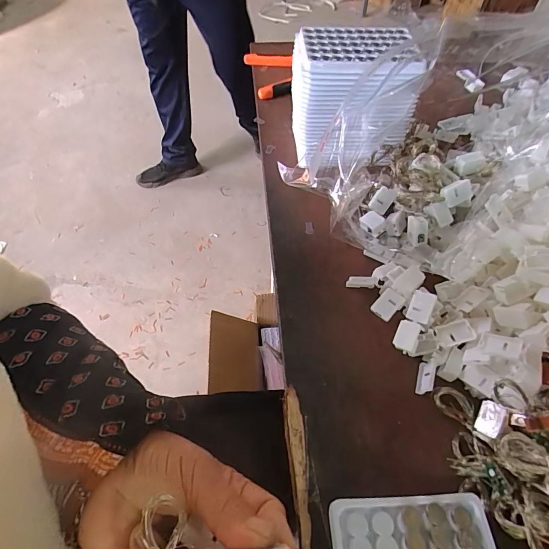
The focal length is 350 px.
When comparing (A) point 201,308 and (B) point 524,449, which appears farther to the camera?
(A) point 201,308

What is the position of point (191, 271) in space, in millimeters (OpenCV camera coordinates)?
(-291, -11, 1220)

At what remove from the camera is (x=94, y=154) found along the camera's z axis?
159.4cm

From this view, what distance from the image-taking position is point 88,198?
4.707 ft

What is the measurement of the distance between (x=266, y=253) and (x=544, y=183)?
97.3 cm

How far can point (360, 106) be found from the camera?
1.220 ft

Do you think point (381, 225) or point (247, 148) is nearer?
point (381, 225)

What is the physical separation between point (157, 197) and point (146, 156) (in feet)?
0.722

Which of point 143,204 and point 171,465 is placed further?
point 143,204

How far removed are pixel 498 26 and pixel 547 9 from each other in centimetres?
7.1

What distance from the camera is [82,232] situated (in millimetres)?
1342

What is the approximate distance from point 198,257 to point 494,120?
990 mm

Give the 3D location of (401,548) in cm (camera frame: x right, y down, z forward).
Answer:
(7.7, 16.6, 21.2)

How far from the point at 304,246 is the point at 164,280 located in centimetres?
91.3

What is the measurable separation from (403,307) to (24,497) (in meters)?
0.298

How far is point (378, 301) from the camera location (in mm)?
326

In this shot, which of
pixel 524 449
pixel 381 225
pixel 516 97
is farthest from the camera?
pixel 516 97

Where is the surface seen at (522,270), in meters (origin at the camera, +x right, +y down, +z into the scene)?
(0.197, -0.004, 0.279)

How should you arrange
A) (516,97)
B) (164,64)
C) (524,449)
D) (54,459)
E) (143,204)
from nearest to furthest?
(54,459) → (524,449) → (516,97) → (164,64) → (143,204)

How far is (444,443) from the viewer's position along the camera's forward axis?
10.44 inches

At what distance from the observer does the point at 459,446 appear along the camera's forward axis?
0.263 metres

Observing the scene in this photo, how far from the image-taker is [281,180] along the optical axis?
415mm

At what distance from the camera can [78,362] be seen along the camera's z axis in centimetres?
24.1
